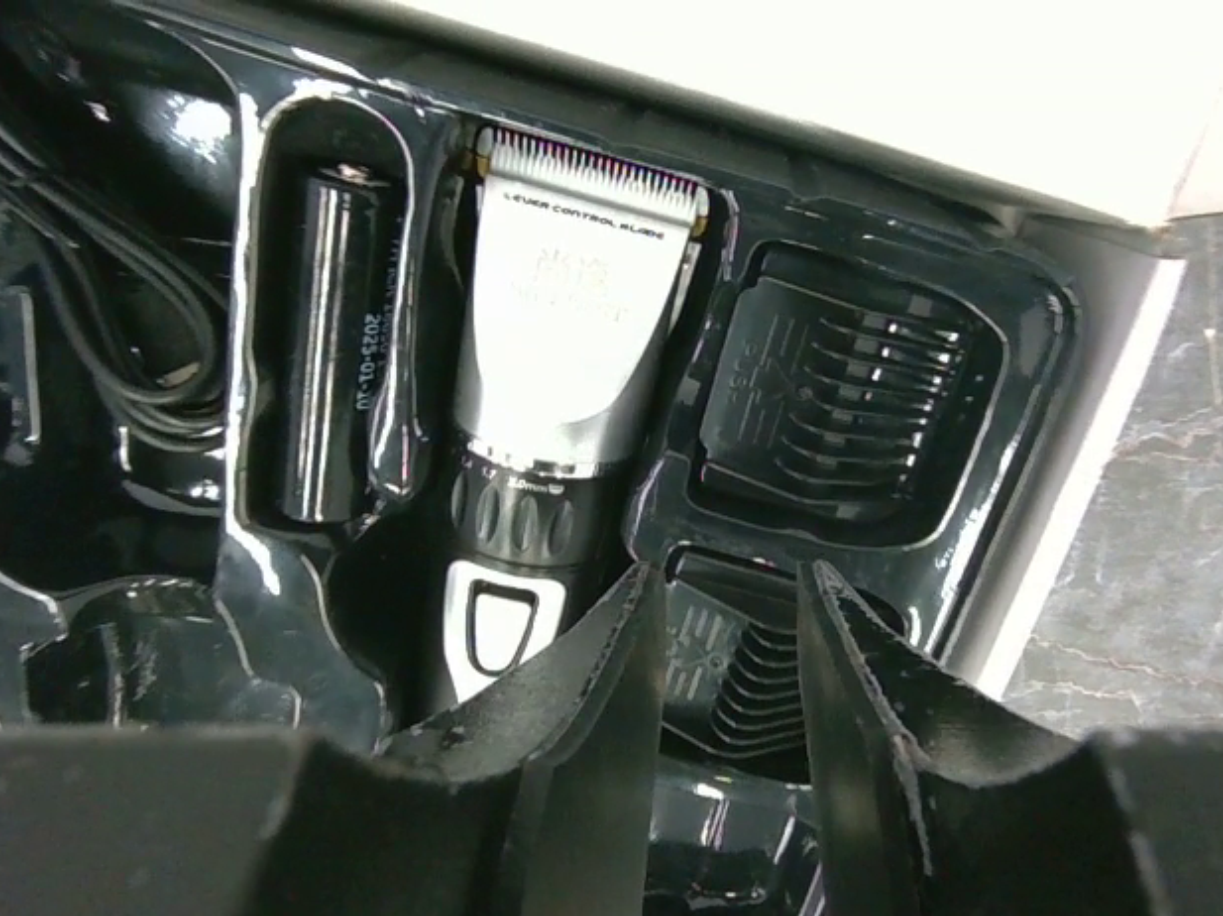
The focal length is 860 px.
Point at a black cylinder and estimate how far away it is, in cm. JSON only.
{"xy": [337, 355], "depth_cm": 15.4}
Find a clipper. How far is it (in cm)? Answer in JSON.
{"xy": [593, 219], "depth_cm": 15.6}
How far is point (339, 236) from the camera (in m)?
0.144
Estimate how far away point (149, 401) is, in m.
0.159
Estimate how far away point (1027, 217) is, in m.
0.150
